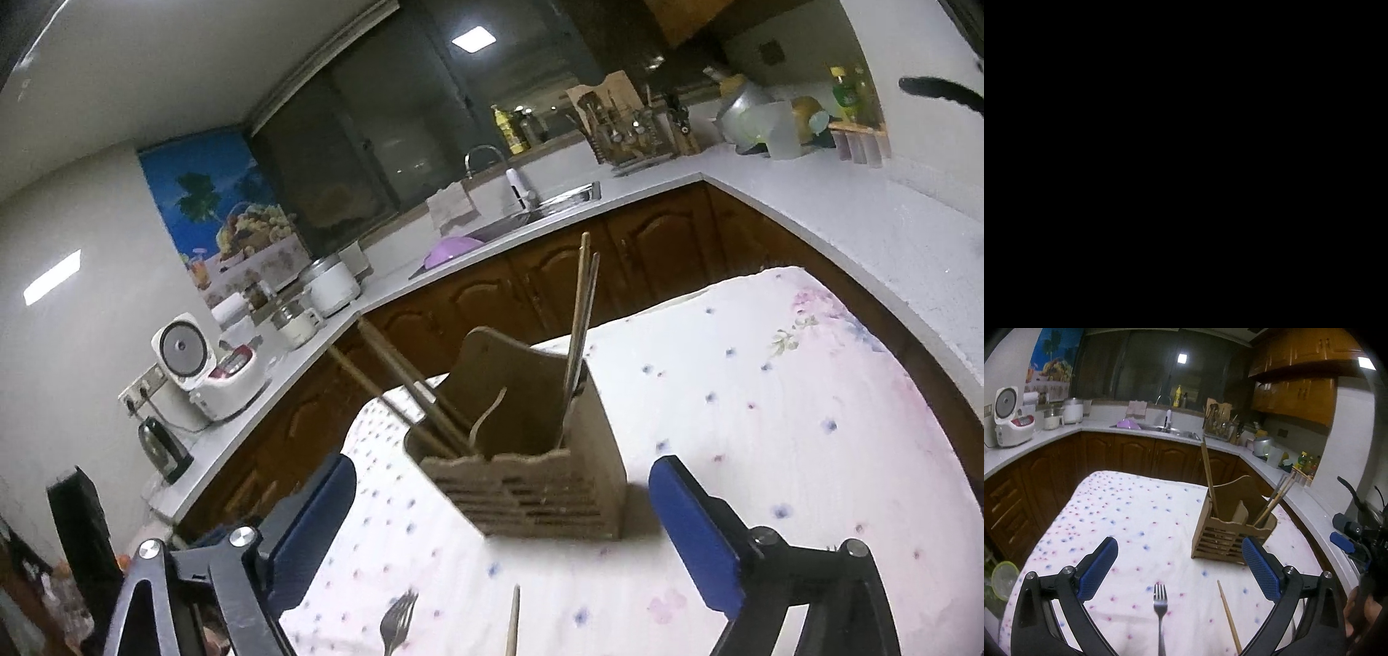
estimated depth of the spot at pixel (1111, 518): 14.4 in.
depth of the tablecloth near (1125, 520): 14.7 in.
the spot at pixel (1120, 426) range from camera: 49.9 in.
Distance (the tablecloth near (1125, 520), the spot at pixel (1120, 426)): 47.0 in.
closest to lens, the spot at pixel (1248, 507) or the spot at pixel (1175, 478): The spot at pixel (1248, 507).
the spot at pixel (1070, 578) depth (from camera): 2.2 in.
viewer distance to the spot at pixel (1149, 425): 63.6 in.
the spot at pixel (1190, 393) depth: 62.3 in.
